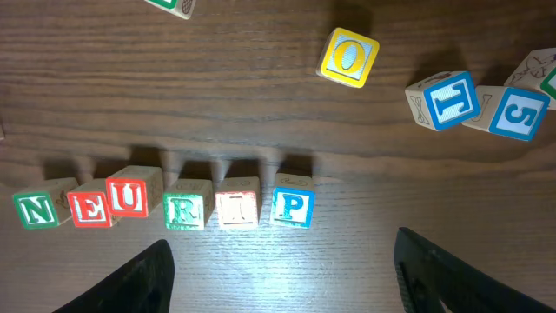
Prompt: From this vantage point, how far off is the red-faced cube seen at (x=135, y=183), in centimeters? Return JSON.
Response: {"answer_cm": 20.6}

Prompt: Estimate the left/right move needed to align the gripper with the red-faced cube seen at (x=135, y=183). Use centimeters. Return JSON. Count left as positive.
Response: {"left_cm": 10.2}

